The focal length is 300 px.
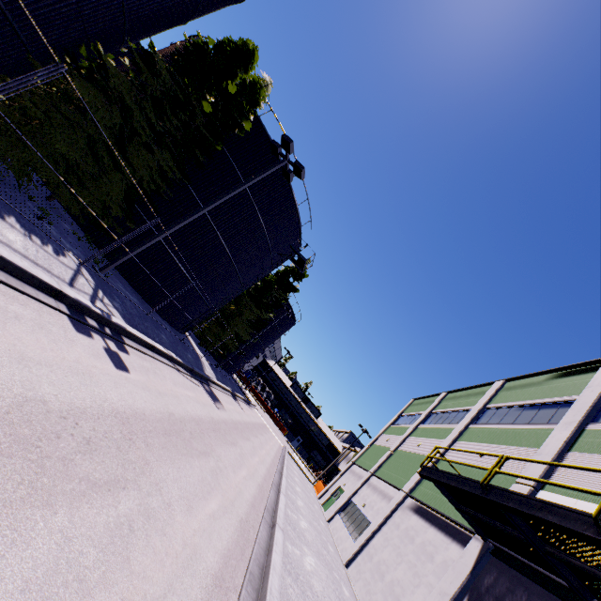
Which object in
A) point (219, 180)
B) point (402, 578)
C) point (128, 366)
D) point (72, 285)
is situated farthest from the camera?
point (219, 180)

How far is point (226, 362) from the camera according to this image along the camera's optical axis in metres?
39.5

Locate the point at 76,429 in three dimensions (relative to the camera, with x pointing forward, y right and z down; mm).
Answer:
(4328, -3226, 1860)

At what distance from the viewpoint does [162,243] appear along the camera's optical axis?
699 inches

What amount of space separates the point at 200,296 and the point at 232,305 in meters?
12.7

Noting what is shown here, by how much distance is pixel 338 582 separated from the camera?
1221cm

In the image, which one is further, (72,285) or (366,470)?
(366,470)

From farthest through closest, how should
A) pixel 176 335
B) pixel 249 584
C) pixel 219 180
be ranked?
1. pixel 176 335
2. pixel 219 180
3. pixel 249 584

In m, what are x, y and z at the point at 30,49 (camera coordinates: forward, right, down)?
(8.89, -7.99, -7.43)

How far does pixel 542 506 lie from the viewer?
19.2 feet

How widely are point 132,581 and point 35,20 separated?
12.9m

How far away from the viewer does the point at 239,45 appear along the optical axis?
39.8 ft

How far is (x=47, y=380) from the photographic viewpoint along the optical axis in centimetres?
451

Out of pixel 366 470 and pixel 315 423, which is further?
pixel 315 423

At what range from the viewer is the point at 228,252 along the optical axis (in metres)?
20.5

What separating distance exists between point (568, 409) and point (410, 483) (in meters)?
9.55

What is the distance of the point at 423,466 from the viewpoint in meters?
11.2

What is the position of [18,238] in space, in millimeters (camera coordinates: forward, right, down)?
(7625, -7160, -1585)

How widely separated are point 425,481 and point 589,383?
9.67 metres

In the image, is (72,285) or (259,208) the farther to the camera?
(259,208)

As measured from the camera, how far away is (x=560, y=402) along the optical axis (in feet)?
46.3

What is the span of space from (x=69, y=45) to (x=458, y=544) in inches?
873

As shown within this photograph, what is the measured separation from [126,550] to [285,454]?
3072 cm
